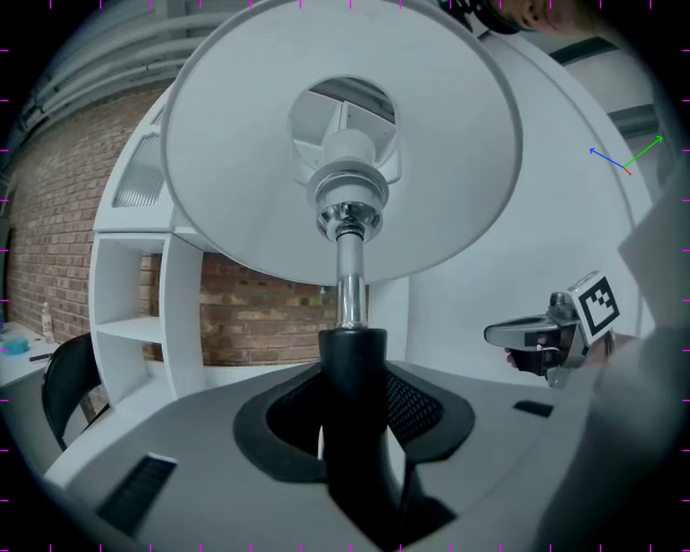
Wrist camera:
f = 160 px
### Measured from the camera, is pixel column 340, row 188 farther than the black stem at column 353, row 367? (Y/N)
Y

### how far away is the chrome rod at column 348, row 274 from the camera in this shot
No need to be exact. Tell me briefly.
Close to 101 millimetres.

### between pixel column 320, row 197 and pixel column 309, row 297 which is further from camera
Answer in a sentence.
It's pixel column 309, row 297.

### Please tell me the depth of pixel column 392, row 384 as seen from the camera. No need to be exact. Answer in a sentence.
That's 85 millimetres.

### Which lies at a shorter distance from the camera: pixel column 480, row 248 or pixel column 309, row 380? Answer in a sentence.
It's pixel column 309, row 380.

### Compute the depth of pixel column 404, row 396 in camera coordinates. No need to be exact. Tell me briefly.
About 72 millimetres from the camera.

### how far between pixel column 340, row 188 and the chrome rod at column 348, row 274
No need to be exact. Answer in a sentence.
That's roughly 59 millimetres.

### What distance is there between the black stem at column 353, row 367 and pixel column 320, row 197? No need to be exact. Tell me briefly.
Best guess: 109 millimetres.

